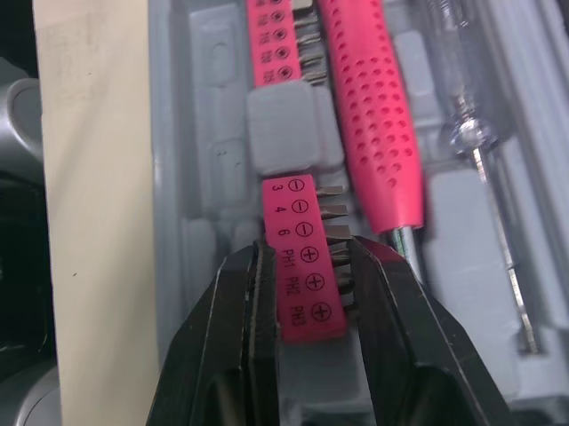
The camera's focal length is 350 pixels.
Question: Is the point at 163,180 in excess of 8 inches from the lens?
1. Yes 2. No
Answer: 2

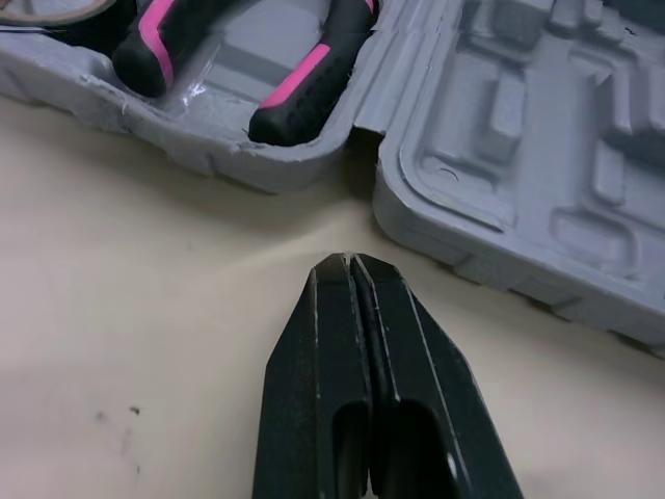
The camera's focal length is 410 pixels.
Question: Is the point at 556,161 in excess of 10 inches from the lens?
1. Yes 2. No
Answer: 2

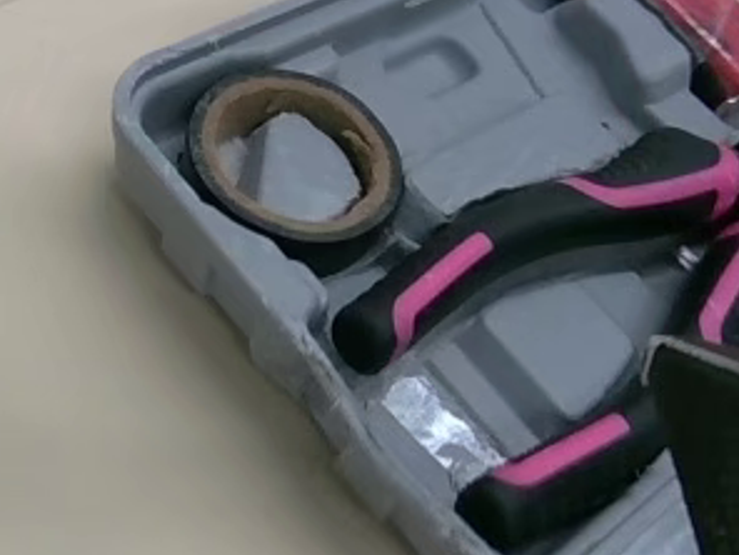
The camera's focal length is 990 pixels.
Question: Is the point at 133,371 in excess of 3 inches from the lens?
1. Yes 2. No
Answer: 1

